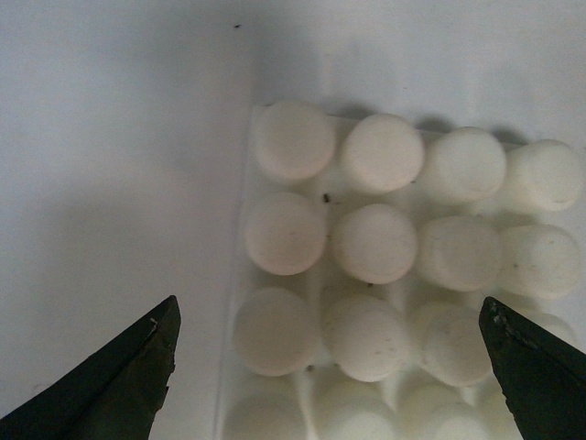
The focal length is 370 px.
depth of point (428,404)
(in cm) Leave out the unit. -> 12
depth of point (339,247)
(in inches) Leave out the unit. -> 5
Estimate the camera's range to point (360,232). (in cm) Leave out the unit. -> 12
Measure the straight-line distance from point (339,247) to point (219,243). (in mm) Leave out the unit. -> 51
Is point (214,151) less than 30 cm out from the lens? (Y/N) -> Y
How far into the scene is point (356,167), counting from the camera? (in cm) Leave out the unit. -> 12
